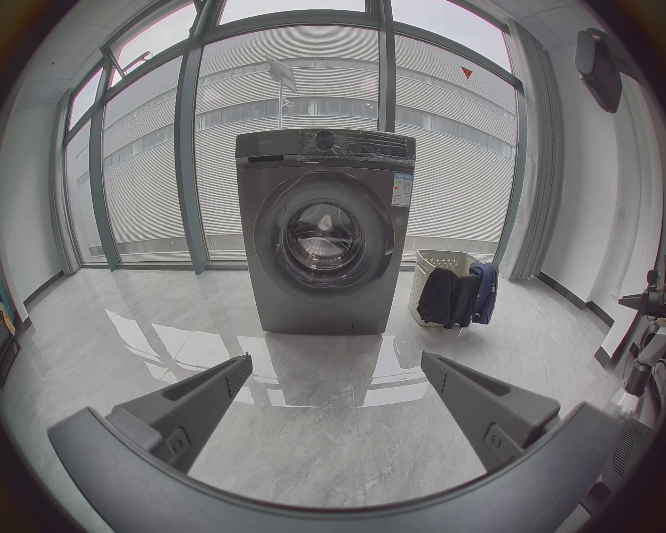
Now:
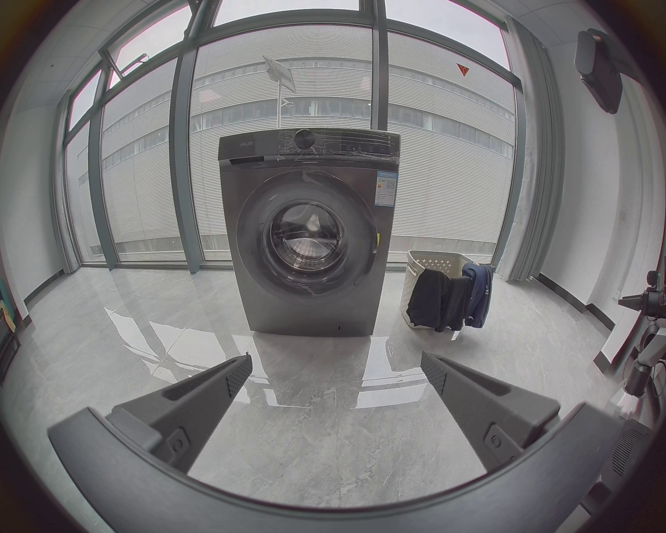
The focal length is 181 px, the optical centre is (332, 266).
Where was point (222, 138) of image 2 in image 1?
[238, 137]
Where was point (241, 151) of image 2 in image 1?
[260, 149]
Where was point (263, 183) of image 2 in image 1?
[281, 182]
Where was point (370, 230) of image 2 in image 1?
[386, 230]
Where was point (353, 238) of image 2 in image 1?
[370, 238]
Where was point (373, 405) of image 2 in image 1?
[389, 401]
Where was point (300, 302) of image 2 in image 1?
[315, 301]
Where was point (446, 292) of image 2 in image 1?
[455, 289]
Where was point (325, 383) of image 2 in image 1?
[342, 381]
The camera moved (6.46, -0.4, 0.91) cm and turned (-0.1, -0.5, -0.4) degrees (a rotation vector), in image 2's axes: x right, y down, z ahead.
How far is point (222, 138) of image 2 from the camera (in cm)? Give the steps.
In image 1: (238, 137)
Lens distortion: too large to triangulate
Estimated depth ≈ 45.3 cm
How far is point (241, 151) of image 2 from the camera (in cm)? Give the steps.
In image 1: (260, 149)
Lens distortion: too large to triangulate
Estimated depth ≈ 46.7 cm
